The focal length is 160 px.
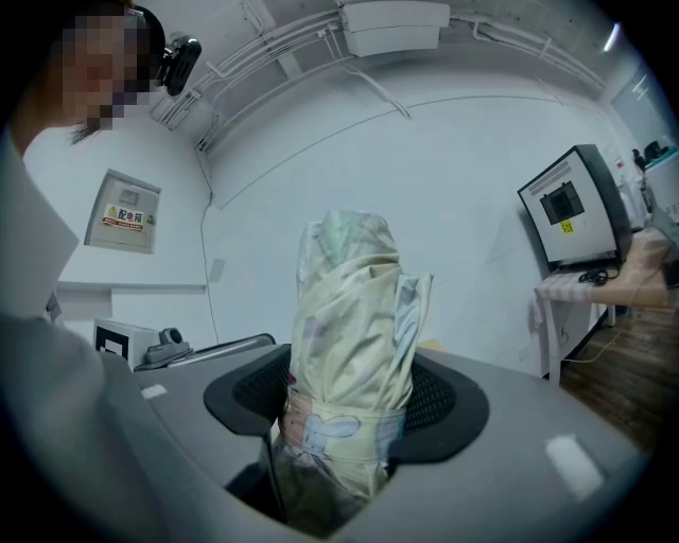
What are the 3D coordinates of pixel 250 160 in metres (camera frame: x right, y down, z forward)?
(-0.777, -0.930, 1.111)

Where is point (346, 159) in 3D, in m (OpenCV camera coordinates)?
(0.031, -0.690, 0.895)

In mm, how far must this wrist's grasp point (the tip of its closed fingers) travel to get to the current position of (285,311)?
903

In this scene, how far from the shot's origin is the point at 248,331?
3.246 ft

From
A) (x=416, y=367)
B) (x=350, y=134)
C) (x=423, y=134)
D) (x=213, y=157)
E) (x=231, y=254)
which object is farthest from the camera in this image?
(x=213, y=157)

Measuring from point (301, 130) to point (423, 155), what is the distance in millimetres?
928

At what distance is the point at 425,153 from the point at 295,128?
3.335 ft

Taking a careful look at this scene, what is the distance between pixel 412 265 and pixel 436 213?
1.015 ft

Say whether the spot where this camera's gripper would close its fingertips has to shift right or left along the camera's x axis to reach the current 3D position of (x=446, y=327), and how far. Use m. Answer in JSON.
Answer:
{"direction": "right", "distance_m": 0.529}

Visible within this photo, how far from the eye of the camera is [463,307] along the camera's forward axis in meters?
0.675

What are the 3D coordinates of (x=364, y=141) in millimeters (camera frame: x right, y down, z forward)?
(149, -827, 872)

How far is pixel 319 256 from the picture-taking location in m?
0.088

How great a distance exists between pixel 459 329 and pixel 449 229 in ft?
1.675

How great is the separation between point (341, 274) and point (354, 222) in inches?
1.26

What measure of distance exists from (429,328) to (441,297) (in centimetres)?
16.6

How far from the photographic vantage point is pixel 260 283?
3.237 ft

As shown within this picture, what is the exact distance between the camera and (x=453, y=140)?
0.723m

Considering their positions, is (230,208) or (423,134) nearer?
(423,134)

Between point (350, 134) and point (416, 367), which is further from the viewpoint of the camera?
point (350, 134)

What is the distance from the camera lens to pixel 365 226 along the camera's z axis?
0.087 metres

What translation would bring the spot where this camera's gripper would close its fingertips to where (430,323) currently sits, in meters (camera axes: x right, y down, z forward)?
(0.448, 0.222, 0.606)

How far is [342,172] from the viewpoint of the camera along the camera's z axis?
0.895m

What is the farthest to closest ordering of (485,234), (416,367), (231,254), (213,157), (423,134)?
(213,157) → (231,254) → (423,134) → (485,234) → (416,367)

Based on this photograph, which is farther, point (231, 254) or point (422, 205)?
point (231, 254)

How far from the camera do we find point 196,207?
1.043 m

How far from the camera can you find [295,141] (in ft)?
3.311

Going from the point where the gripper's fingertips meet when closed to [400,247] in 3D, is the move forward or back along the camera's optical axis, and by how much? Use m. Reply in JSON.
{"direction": "forward", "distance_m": 0.673}
